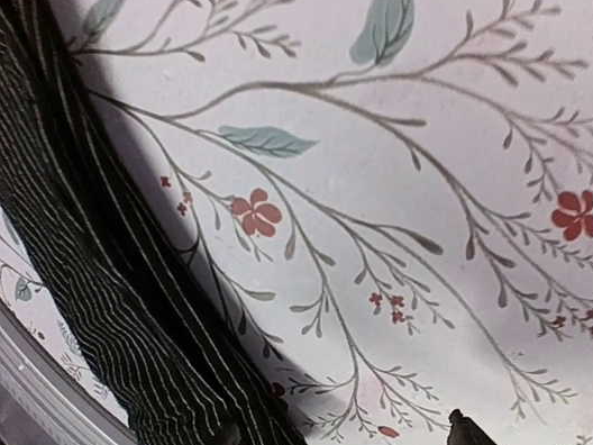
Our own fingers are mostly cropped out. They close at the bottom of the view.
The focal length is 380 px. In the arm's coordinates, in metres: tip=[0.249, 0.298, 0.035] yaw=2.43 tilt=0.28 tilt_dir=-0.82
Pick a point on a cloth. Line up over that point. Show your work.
Cloth: at (156, 342)
Where the gripper would land: (372, 367)
Offset right in the picture ~ -0.072 m
Offset up in the picture ~ 0.007 m
Picture right, in the arm's axes = (cos(yaw), sin(yaw)) = (cos(2.43), sin(2.43)) = (-0.757, 0.653)
Picture up, in the arm's axes = (-sin(yaw), cos(yaw)) = (-0.653, -0.757)
Move = offset right * picture right + offset up * picture up = -0.072 * (-0.757, 0.653) + 0.007 * (-0.653, -0.757) = (0.050, -0.052) m
Goal = tip + move = (0.249, 0.298) + (0.050, -0.052) = (0.299, 0.246) m
Length of the move = sqrt(0.050**2 + (-0.052)**2) = 0.072 m
Already lined up (within 0.02 m)? 0.072 >= 0.02, so no
